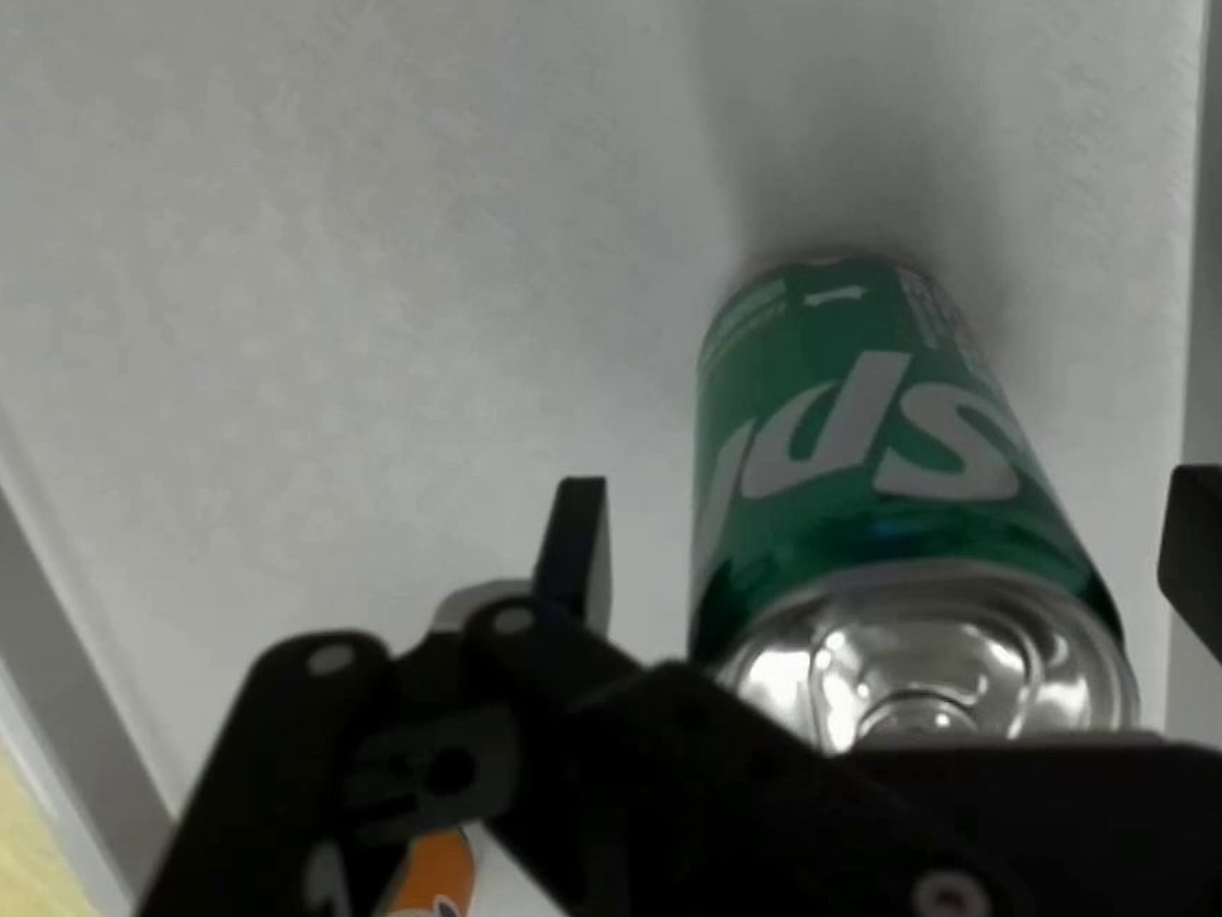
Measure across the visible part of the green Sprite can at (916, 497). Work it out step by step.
Actual size: about 4.9 cm
Endpoints: (695, 516), (1052, 487)
Apparent size = sqrt((1052 - 695)^2 + (516 - 487)^2) = 358 px
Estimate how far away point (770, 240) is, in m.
0.207
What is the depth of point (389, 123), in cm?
19.9
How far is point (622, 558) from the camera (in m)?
0.242
